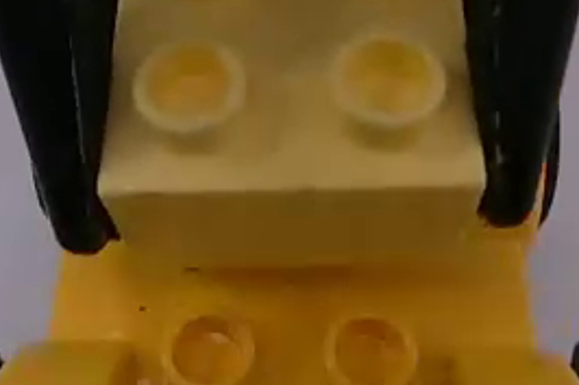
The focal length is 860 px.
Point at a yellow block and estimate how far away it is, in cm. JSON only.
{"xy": [292, 118], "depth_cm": 7.9}
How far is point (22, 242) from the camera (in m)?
0.12
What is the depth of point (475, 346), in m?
0.09
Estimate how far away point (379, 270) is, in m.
0.09
